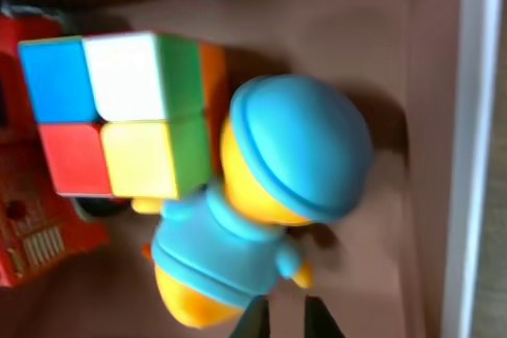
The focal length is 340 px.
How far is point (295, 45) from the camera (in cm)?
13.3
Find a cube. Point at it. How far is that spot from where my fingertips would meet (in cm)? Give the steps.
Where the fingertips would meet: at (288, 310), depth ≈ 9.5 cm
Cube: at (70, 140), depth ≈ 10.4 cm
Forward = object depth - fingertip depth = 10.4 - 9.5 = 0.9 cm
Right of the fingertips ≈ -6.7 cm
Down from the fingertips ≈ -4.9 cm
Distance = √(forward² + right² + down²) = √(0.9² + (-6.7)² + (-4.9)²) = 8.3 cm
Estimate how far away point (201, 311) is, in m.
0.111
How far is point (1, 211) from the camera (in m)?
0.106
